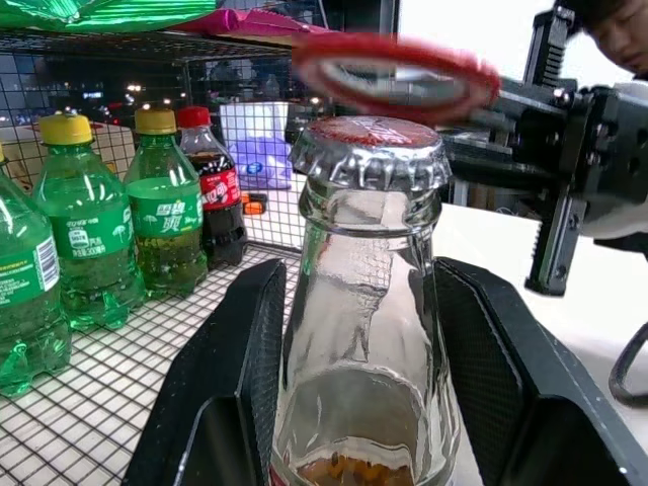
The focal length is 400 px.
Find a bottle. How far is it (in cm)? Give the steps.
Pixel: (82, 196)
Edges: (58, 114), (115, 328)
Size in pixels = √((115 - 58)² + (328 - 114)²) = 221 px
Actual size ≈ 16.1 cm
Depth = focal length · actual size / size in pixels = 400 · 16.1 / 221 = 29.1 cm
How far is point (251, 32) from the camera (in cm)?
22.4
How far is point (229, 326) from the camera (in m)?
0.075
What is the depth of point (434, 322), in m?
0.090
